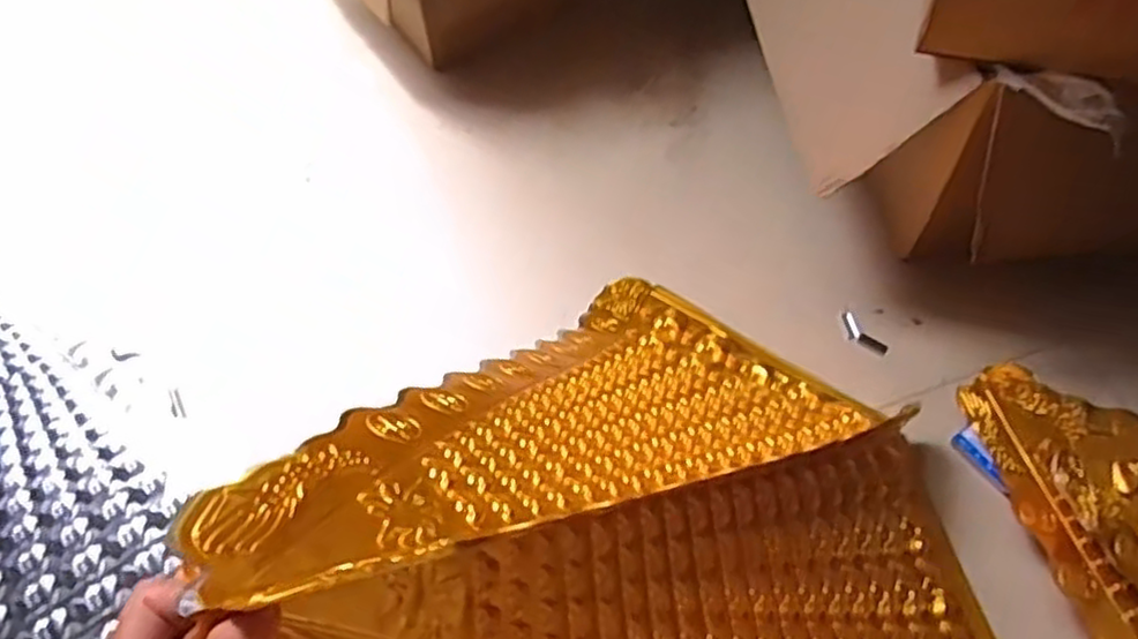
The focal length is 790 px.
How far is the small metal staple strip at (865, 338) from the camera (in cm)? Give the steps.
Endpoints: (840, 314), (883, 355)
True size ≈ 6.9 cm
Size in the image = √((883 − 840)² + (355 − 314)²) = 59 px
Depth = focal length × true size ÷ size in the image = 790 × 6.9 ÷ 59 = 92.4 cm
